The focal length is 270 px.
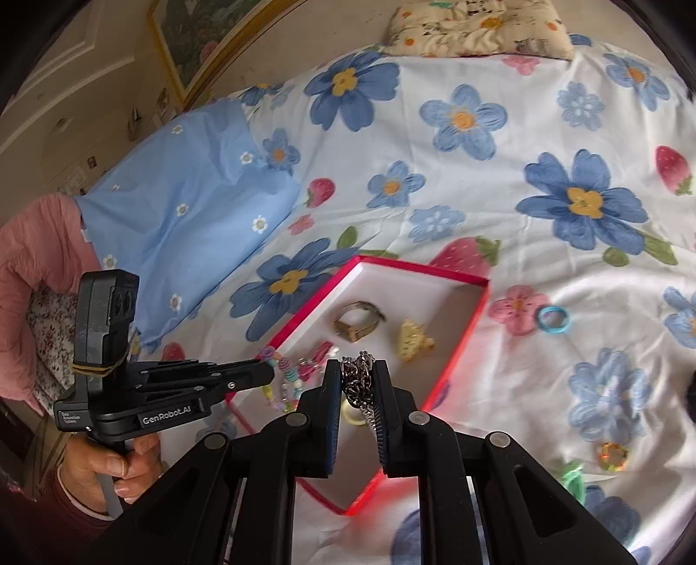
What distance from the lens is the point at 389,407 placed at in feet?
0.28

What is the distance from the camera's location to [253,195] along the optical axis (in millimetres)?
712

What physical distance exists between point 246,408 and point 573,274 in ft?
1.51

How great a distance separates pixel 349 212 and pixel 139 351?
0.70 metres

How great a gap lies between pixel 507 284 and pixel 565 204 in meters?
0.25

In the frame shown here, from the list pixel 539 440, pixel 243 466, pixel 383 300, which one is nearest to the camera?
pixel 243 466

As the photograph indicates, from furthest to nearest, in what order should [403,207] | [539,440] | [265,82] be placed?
1. [265,82]
2. [403,207]
3. [539,440]

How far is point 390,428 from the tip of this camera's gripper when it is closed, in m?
0.06

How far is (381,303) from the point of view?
360 mm

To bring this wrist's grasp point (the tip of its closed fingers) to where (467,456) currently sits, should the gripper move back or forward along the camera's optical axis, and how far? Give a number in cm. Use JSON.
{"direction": "back", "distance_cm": 6.6}

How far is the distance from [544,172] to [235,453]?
0.61m

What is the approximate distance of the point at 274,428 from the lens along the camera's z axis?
0.07m

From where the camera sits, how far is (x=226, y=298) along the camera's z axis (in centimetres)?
56.3

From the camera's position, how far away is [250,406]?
0.30 m

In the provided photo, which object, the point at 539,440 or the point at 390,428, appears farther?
the point at 539,440

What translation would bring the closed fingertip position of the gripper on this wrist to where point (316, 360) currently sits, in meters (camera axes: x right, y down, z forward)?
(-0.045, 0.038, 0.186)

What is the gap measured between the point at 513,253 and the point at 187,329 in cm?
67.1

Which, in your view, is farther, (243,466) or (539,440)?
(539,440)

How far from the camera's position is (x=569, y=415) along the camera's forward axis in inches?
6.55

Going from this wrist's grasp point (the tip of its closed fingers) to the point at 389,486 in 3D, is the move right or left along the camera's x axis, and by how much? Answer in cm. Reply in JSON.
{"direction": "right", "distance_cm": 3.0}

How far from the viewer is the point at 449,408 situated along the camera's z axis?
22.3 centimetres

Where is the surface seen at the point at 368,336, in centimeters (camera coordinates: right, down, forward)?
(1.9, 4.7, 32.6)

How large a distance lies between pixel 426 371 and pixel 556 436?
0.494 feet

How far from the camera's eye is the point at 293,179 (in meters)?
0.77

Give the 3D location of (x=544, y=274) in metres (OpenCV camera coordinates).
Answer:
(0.258, -0.032, 0.293)

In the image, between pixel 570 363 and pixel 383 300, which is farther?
pixel 383 300

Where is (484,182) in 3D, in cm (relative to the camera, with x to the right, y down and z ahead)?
(27.3, -24.0, 47.2)
